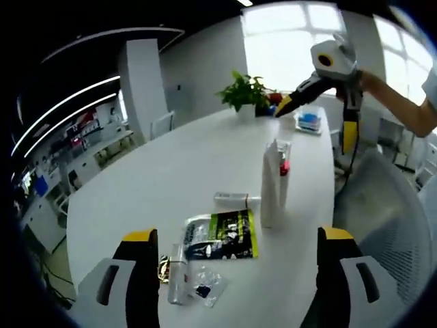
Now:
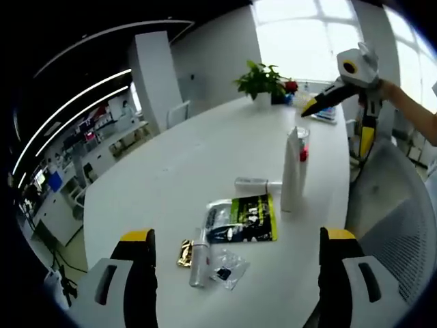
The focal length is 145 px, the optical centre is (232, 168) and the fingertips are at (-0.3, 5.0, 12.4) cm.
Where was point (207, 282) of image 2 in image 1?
[186, 299]
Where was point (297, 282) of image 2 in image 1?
[280, 299]
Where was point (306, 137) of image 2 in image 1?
[286, 150]
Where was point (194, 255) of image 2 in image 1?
[172, 272]
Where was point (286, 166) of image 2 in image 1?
[264, 180]
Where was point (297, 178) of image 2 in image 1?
[277, 193]
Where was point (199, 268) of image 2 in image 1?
[177, 286]
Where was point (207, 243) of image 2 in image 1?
[185, 260]
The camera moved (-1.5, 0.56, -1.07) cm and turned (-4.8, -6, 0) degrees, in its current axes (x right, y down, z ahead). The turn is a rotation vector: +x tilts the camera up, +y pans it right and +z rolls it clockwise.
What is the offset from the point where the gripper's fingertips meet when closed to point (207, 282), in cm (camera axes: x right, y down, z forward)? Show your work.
Match in image 1: (186, 299)
Lens distortion: too large to triangulate
Estimated depth: about 19.3 cm
Right of the camera: about -4.4 cm
Down from the camera: about 20.1 cm
From the fingertips = (right, down, depth) - fingertips = (-4.4, 20.1, 19.3) - (-0.3, 5.0, 12.4) = (-4.1, 15.1, 6.9) cm
Would closing now pinch that exact spot? no
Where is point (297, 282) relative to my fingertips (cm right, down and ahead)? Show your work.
Match in image 1: (280, 299)
Lens distortion: too large to triangulate
Estimated depth: about 16.5 cm
Right of the camera: about 10.7 cm
Down from the camera: about 18.9 cm
From the fingertips = (right, down, depth) - fingertips = (10.7, 18.9, 16.5) - (-0.3, 5.0, 12.4) = (11.0, 13.9, 4.1) cm
Would closing now pinch that exact spot? no
